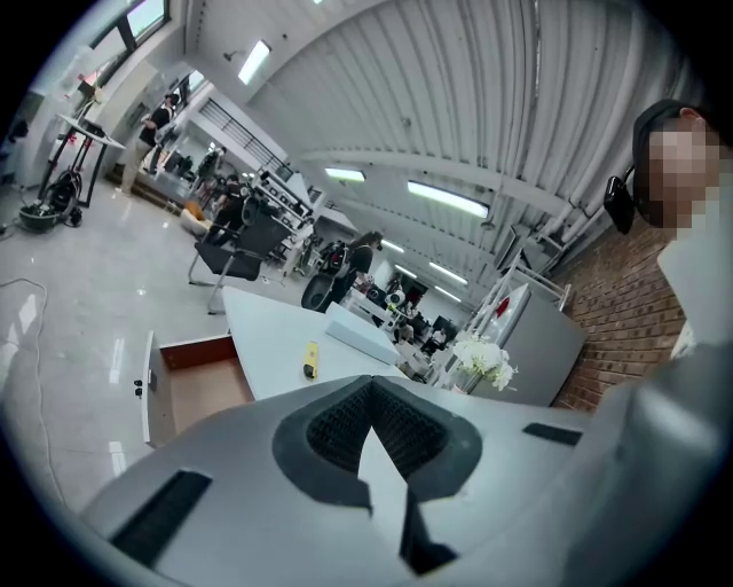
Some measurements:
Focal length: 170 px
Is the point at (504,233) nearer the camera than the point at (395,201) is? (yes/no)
Yes.
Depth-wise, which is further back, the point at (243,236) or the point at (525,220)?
The point at (525,220) is further.
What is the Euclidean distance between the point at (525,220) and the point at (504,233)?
Close to 54 centimeters.
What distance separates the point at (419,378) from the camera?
248 centimeters.
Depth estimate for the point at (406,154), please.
About 222 centimeters from the camera.
